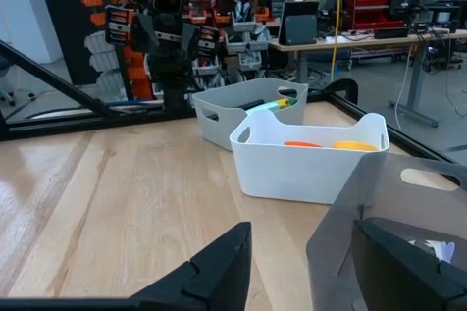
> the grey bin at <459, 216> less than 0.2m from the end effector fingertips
No
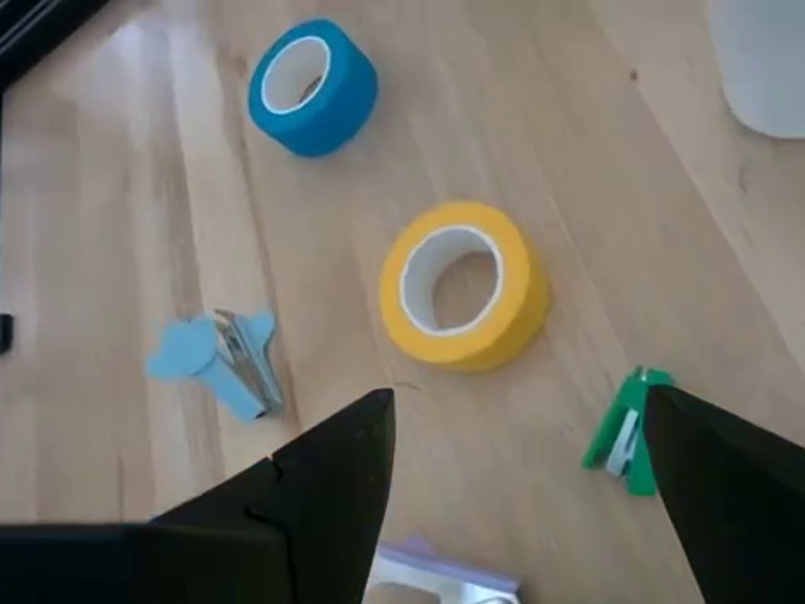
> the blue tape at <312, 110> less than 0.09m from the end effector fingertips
No
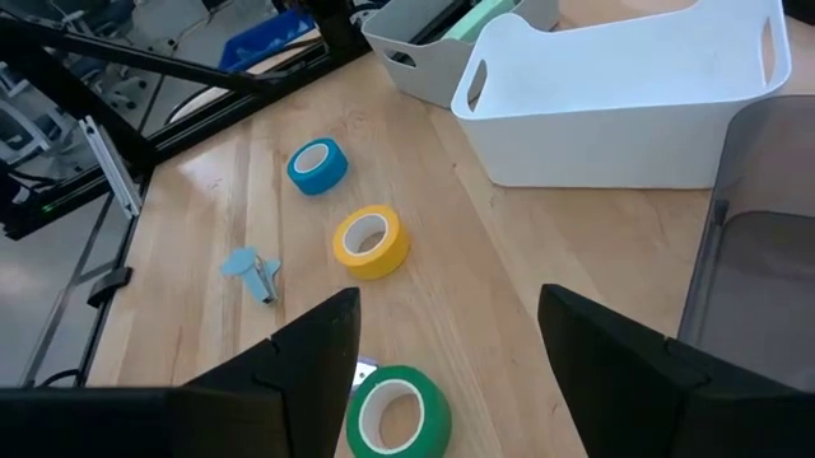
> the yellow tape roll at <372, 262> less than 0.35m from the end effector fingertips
Yes
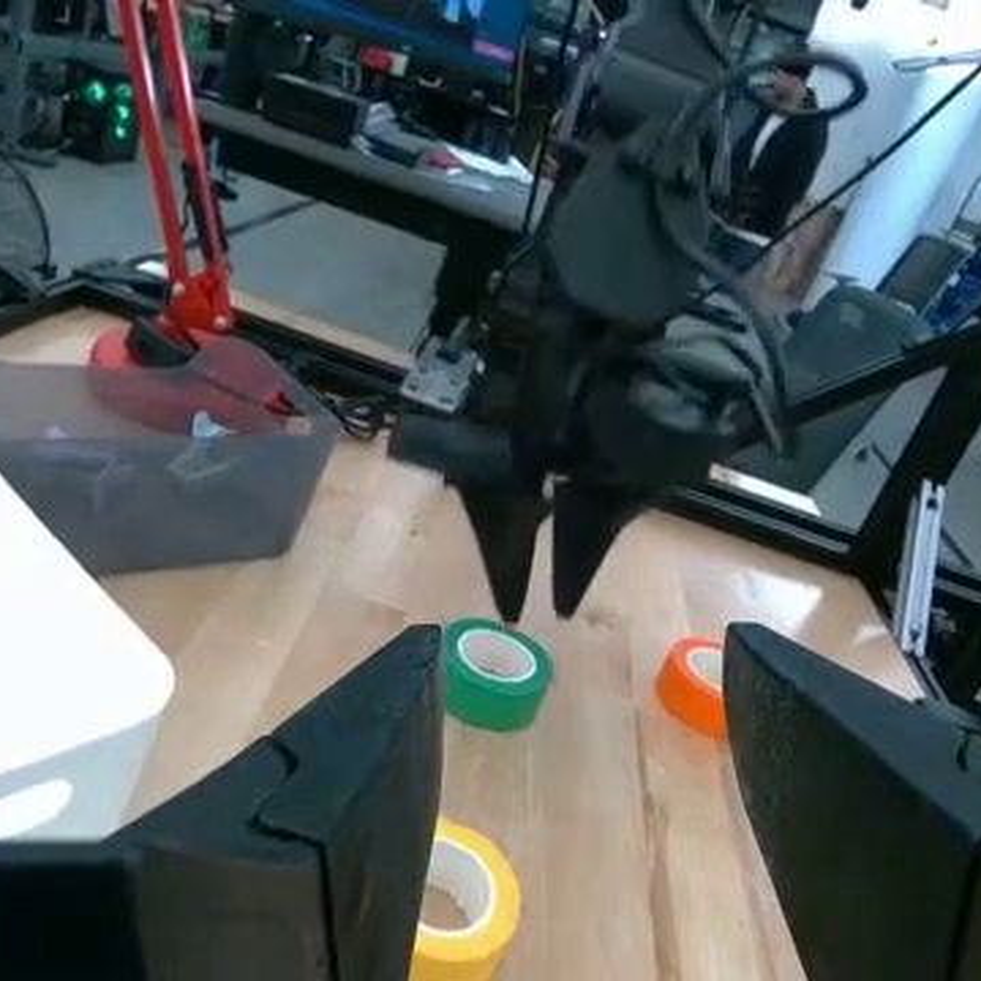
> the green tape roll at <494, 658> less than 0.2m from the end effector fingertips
No
